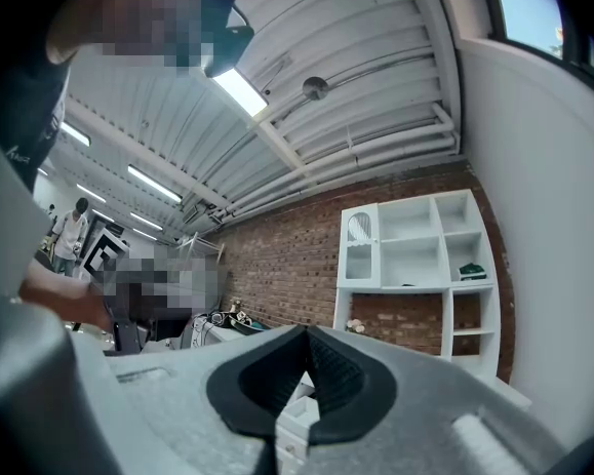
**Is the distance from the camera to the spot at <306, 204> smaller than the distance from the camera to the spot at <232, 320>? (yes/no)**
no

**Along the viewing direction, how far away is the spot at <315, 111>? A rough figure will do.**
roughly 1.5 metres

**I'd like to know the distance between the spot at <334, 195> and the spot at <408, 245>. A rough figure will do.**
roughly 1.2 metres

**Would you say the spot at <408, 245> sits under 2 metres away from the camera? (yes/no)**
yes

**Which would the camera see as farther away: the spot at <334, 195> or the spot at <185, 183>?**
the spot at <185, 183>

